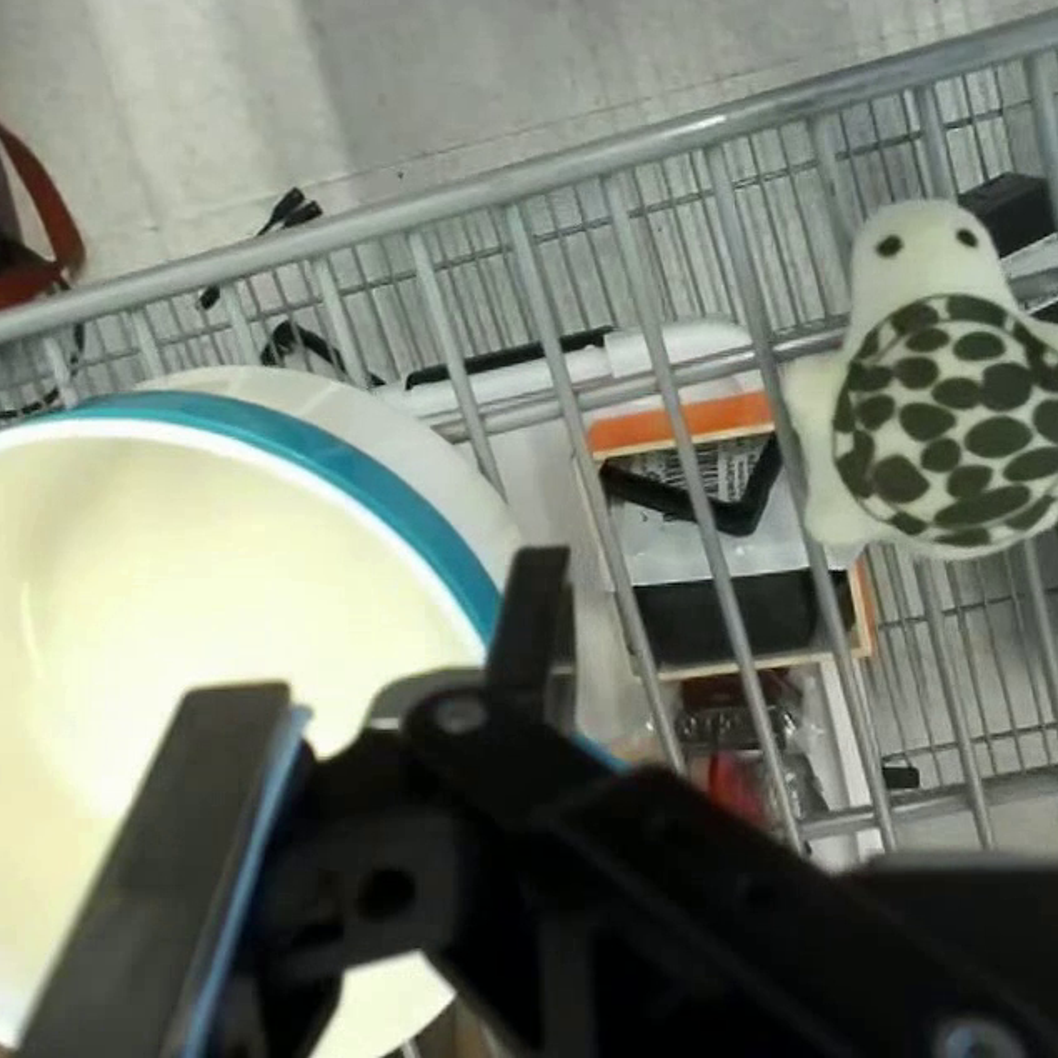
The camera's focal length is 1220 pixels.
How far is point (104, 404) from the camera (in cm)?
20.2
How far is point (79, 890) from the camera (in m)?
0.25
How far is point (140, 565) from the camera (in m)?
0.25
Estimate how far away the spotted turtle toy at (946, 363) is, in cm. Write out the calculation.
Actual span ≈ 6.4 cm
Endpoints: (908, 202), (992, 552)
Span in pixels = sqrt((992 - 908)^2 + (552 - 202)^2) = 360 px
Distance from the camera = focal length * actual span / span in pixels = 1220 * 6.4 / 360 = 21.7 cm
